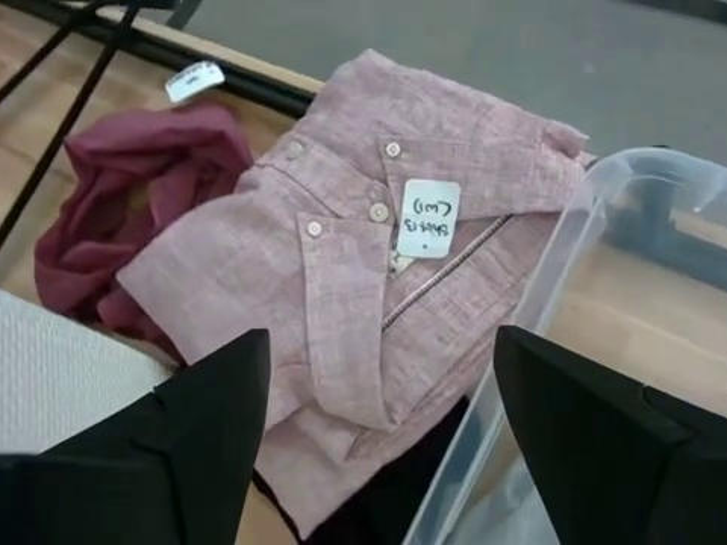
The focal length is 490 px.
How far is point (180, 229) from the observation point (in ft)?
1.098

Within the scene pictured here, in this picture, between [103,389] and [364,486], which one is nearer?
[103,389]

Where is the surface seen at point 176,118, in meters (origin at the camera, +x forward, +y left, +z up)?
(0.387, 0.149, 0.122)

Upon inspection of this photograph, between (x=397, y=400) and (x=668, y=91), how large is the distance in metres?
1.400

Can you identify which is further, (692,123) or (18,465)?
(692,123)

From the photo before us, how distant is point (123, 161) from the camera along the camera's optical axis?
0.372 metres

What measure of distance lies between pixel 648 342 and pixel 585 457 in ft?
0.995

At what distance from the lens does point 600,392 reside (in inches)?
2.88

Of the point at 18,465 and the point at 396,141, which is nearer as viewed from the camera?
the point at 18,465

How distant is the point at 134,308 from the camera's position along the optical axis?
1.148 ft

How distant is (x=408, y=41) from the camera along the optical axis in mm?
1460

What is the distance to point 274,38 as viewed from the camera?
60.29 inches

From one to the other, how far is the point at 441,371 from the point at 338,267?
9.1cm

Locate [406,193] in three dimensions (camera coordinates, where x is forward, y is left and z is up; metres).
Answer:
(0.326, -0.028, 0.052)

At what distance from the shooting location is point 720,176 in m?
0.218

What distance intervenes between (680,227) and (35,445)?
0.399m

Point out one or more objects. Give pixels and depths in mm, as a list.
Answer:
- black cloth (365, 507): 314 mm

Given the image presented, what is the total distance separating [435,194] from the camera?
0.323 m
